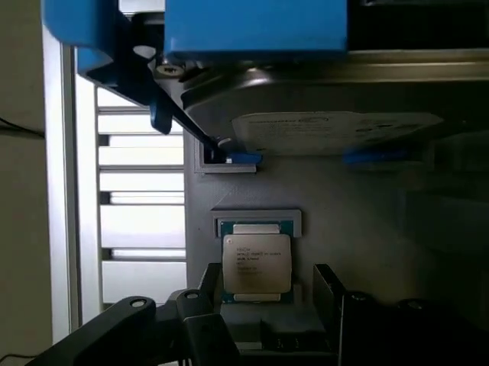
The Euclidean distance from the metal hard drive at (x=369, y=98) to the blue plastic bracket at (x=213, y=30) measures 36 mm.
